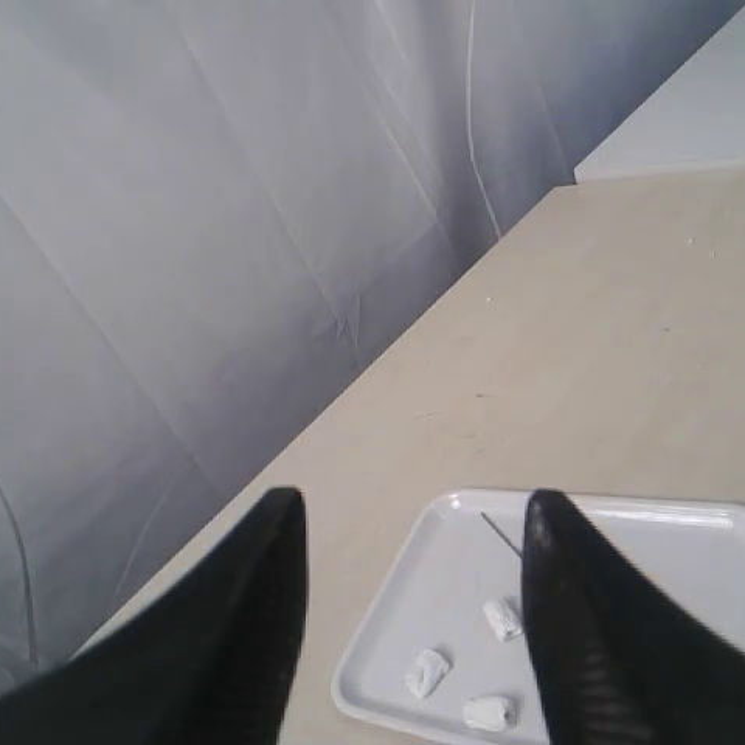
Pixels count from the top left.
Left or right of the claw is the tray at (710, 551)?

Right

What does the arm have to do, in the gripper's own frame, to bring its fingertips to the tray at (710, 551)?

19.1 cm to the right, 22.9 cm down, 31.3 cm forward

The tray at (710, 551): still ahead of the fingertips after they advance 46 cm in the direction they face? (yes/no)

No

